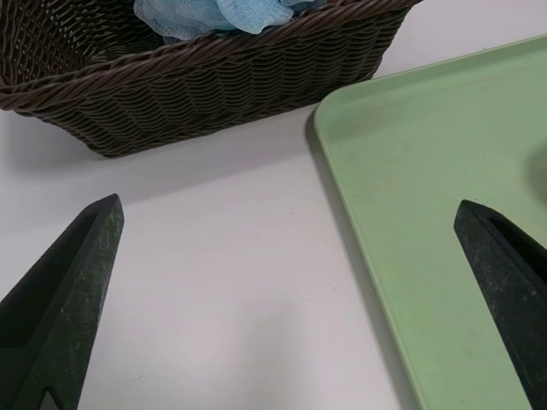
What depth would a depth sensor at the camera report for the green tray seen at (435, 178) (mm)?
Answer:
304 millimetres.
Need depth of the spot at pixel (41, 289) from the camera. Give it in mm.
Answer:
81 millimetres.
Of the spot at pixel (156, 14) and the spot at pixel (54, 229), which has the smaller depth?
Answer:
The spot at pixel (156, 14).
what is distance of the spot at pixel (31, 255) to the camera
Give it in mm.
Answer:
312 millimetres.
